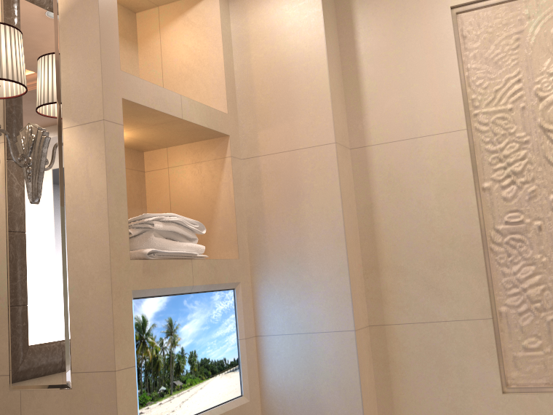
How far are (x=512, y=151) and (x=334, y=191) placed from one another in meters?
0.61

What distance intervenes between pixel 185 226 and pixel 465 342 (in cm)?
100

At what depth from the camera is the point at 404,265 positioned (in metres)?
2.25

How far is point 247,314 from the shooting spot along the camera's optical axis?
7.46 ft

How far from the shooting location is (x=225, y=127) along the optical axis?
7.54 ft

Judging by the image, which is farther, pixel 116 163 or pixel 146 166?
pixel 146 166

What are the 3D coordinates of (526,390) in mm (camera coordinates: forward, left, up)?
(2069, -801, -586)

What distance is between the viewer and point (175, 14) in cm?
246

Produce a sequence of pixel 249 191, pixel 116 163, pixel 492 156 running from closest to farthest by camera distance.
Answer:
pixel 116 163
pixel 492 156
pixel 249 191

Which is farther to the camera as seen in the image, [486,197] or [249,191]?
[249,191]

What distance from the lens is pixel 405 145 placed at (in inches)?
89.6

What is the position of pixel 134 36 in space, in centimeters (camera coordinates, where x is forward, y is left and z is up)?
(251, 55, 67)

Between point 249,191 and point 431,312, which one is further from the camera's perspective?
point 249,191

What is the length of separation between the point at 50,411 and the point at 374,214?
1.22 metres

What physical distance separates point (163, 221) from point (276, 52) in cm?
82

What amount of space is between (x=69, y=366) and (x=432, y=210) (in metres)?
1.26

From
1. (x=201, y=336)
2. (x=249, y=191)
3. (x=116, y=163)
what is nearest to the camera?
(x=116, y=163)

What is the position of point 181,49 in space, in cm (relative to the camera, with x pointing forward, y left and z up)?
(244, 36, 60)

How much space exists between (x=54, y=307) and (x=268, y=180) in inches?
35.4

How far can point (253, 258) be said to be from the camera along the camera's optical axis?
2331mm

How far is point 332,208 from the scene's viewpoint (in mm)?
2219

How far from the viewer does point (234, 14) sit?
8.00 feet

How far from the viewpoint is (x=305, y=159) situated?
2272 mm
